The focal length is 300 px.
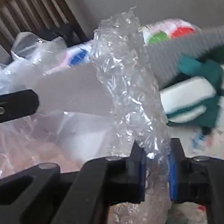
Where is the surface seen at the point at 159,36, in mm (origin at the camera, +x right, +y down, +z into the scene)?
(70, -113, 448)

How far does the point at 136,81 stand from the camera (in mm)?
149

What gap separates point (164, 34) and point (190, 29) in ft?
0.14

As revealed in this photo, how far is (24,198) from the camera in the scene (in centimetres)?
7.5

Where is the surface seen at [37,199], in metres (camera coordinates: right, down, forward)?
(-0.020, 0.023, 0.077)

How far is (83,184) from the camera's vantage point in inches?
3.29

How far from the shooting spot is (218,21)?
1232 mm

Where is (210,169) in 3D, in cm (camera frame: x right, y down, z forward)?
(3.0, 1.9, 9.2)

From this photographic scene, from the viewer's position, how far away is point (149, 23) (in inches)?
49.80

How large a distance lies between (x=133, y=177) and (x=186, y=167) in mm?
19

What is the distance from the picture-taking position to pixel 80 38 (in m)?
1.18

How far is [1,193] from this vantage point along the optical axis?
0.269 feet

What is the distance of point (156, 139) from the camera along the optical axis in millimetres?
130

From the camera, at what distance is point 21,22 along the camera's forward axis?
1.26 m
